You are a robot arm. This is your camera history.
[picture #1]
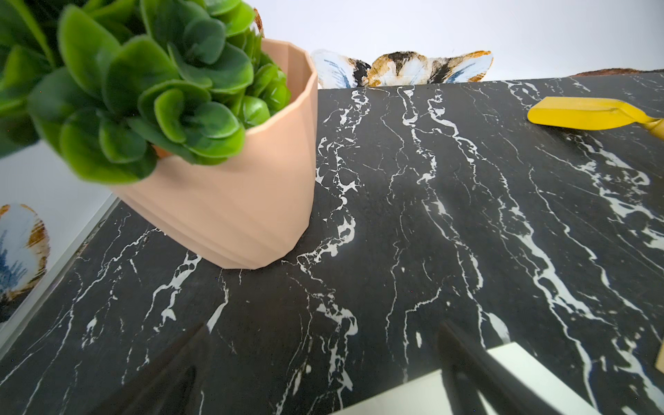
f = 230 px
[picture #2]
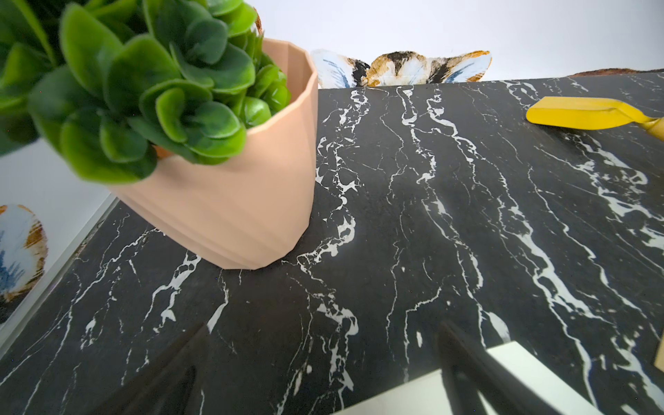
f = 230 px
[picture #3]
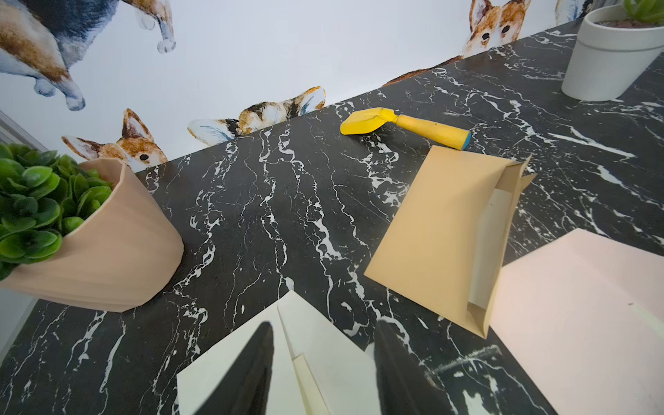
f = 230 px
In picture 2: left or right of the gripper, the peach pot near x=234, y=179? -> Left, as far as I can tell.
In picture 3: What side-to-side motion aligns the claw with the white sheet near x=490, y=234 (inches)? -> My estimate is 6.7 inches to the right.
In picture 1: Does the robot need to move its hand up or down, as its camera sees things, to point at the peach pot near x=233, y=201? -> Move the hand up.
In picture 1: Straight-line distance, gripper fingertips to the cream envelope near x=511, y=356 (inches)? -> approx 5.0 inches
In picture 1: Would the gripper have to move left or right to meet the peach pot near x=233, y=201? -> Left, no doubt.
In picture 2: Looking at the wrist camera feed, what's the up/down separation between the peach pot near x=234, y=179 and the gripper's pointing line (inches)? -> 2.0 inches up.
